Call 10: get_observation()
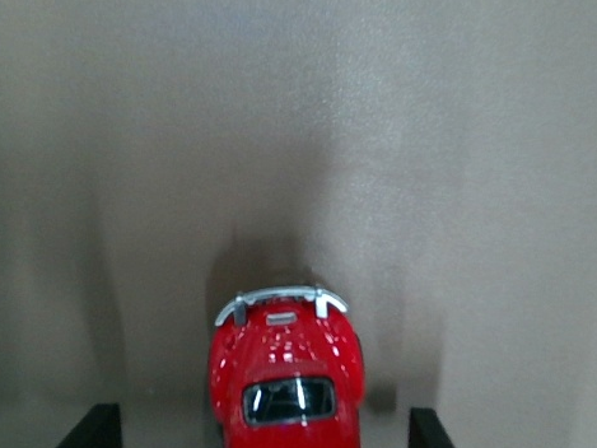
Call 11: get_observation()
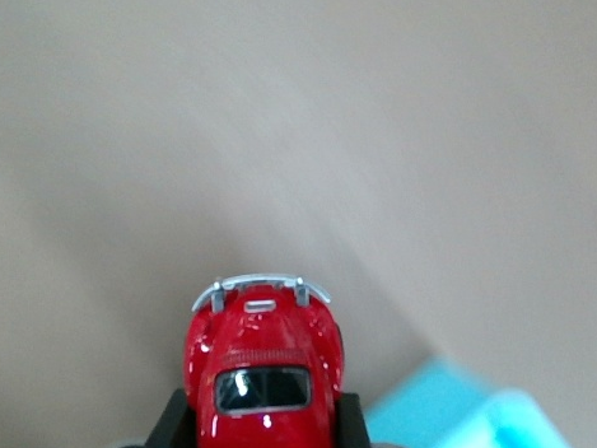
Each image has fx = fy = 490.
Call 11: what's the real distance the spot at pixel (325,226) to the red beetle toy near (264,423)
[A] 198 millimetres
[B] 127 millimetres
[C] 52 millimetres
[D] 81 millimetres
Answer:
[A] 198 millimetres
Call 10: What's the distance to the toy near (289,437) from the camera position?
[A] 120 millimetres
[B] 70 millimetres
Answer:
[A] 120 millimetres
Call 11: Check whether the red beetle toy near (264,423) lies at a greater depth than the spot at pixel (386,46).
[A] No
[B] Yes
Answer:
[A] No
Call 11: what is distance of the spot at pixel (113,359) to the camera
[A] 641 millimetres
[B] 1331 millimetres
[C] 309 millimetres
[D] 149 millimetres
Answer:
[C] 309 millimetres
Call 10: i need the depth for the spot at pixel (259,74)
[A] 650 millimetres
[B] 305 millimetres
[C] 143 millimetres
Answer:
[C] 143 millimetres
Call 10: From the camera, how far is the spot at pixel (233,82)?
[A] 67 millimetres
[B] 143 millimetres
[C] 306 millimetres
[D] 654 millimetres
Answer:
[B] 143 millimetres
